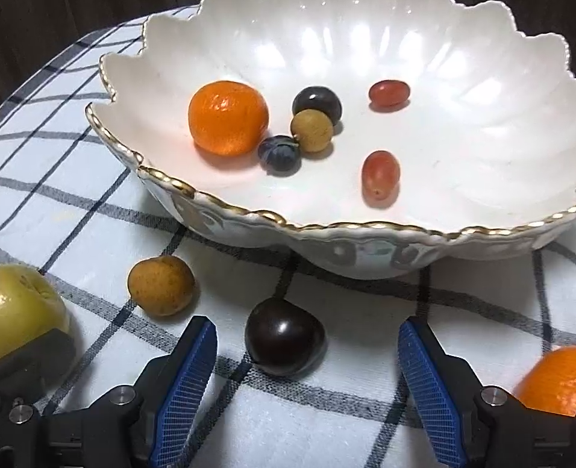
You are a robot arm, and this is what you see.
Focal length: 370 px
Give the depth of the dark plum located at (285, 336) relative to the camera. Tell me briefly.
=> It's 12.3 cm away.
Give the depth of the orange located at (572, 386) relative to the camera. Tell me briefly.
=> Approximately 8.6 cm.
I'm trying to tell which is farther from the camera, the white scalloped bowl located at (500, 241) or the surface at (268, 409). Tell me briefly.
=> I'd go with the surface at (268, 409).
the depth at the yellow-green fruit located at (16, 320)? Tell me briefly.
=> Estimated at 10.7 cm.
